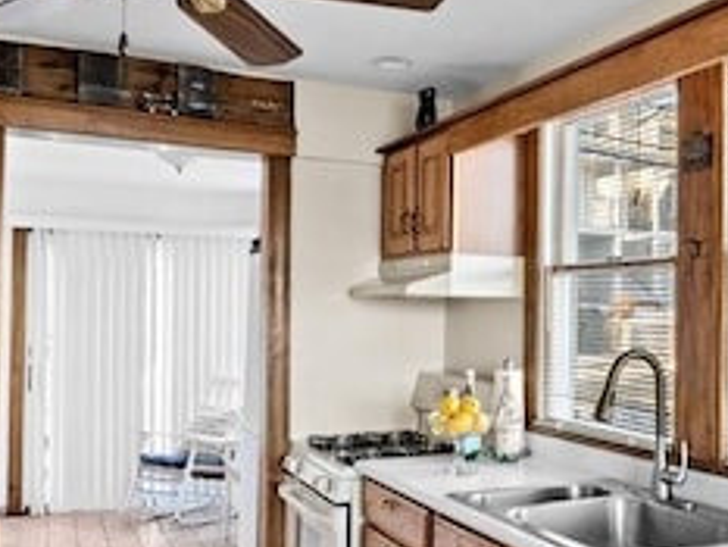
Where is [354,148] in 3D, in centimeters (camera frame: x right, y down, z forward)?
(-1, -54, 411)

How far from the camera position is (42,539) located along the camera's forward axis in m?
6.31

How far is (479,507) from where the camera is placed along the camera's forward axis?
2.39 metres

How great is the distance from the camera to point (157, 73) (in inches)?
153

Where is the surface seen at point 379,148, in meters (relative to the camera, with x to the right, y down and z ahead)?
(0.10, -0.54, 4.12)

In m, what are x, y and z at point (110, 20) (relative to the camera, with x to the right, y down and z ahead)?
(-0.80, -0.85, 3.40)

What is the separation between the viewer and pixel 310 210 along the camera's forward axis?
13.3 ft

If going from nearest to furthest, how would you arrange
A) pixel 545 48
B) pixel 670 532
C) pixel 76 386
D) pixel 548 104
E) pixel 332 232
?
pixel 670 532, pixel 548 104, pixel 545 48, pixel 332 232, pixel 76 386

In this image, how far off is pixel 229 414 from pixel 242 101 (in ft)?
11.1

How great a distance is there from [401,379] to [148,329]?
12.0 ft

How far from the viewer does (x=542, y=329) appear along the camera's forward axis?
3.43m

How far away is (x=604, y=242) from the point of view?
3155 mm

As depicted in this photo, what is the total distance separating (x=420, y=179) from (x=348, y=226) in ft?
1.62

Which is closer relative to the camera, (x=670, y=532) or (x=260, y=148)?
(x=670, y=532)

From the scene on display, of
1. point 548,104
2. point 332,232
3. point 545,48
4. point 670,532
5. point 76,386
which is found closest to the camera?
point 670,532

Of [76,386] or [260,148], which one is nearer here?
[260,148]

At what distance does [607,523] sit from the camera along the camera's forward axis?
2508mm

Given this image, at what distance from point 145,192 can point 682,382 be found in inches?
210

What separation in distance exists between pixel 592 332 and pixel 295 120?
1602 mm

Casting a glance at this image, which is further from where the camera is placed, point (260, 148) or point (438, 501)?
point (260, 148)

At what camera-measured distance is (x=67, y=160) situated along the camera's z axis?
632cm

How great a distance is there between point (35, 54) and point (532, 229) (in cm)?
191

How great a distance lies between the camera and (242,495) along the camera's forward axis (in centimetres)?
455
